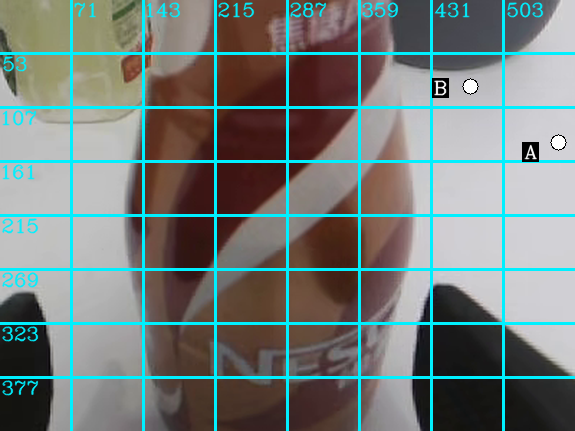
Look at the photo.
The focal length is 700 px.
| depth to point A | 9.9 inches. |
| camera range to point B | 10.7 inches. |
